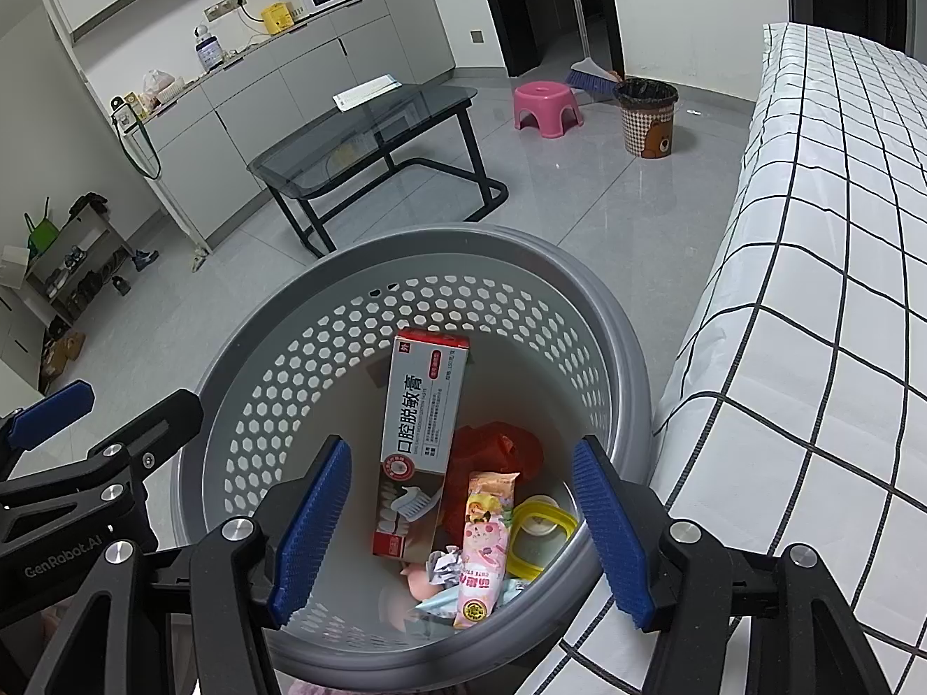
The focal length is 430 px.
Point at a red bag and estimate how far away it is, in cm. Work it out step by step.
Position in the image: (501, 442)
Opposite edges: (442, 499), (525, 429)
Span in the image = √((525 - 442)² + (499 - 429)²) = 109 px
Actual span ≈ 9.4 cm
Depth = focal length · actual span / span in the image = 430 · 9.4 / 109 = 37.1 cm
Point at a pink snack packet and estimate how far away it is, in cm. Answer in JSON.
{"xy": [484, 547], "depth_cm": 30.5}
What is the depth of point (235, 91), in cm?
168.1
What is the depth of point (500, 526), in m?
0.317
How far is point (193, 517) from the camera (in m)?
0.191
